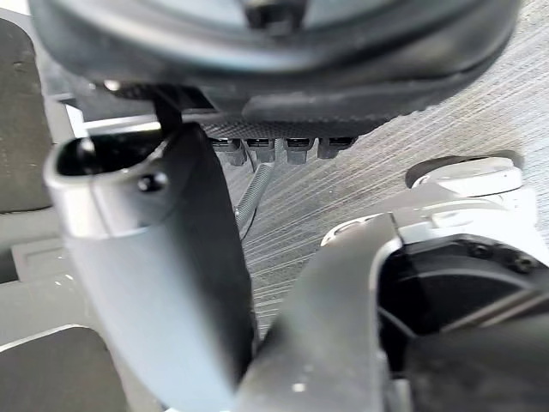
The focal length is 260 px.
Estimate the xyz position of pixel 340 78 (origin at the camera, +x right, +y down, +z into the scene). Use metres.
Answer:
(0.011, -0.024, 0.048)

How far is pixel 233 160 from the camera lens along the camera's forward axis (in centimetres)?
12.4

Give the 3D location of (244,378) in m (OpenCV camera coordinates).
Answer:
(-0.008, 0.042, 0.065)

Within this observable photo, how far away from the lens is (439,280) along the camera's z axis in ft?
0.286

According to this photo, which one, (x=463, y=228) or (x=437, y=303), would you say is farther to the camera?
(x=463, y=228)

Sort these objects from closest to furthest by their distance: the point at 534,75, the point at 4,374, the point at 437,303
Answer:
the point at 437,303, the point at 4,374, the point at 534,75

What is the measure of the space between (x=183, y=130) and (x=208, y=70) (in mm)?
16

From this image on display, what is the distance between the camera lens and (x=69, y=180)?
45 mm

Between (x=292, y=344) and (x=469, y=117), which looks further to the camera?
(x=469, y=117)

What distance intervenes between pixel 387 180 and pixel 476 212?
49.8cm

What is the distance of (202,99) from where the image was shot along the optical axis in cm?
6.0

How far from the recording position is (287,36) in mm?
42

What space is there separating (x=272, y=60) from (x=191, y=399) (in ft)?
0.257

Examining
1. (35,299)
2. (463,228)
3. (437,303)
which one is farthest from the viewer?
(35,299)

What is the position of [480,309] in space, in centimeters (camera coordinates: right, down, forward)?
(5.9, 2.9, 7.5)

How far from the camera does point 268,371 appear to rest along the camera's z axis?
0.061m

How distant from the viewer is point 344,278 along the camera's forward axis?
7.5 cm

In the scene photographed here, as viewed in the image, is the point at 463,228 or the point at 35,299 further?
the point at 35,299

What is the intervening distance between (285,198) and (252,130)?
71.7 centimetres

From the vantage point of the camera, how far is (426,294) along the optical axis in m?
0.086

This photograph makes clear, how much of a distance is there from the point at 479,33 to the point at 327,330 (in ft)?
0.219

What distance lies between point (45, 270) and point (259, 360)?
243mm

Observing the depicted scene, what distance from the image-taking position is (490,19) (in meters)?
0.045
